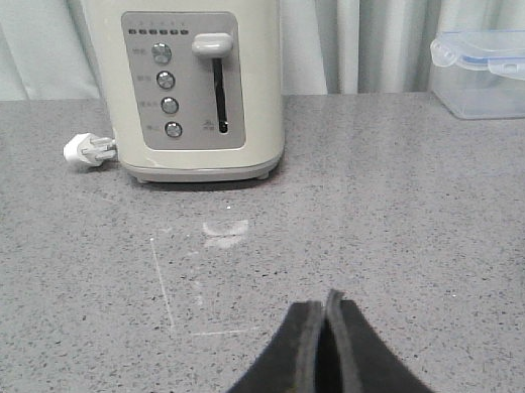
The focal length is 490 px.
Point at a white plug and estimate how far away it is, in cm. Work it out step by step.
Pixel: (86, 148)
Endpoints: (90, 133), (90, 165)
Span in the image = 165 − 133 = 32 px
True span ≈ 3.1 cm
Distance = focal length × true span ÷ span in the image = 490 × 3.1 ÷ 32 = 47.5 cm
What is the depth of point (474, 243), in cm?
39.4
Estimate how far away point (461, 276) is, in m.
0.360
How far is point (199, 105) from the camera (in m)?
0.400
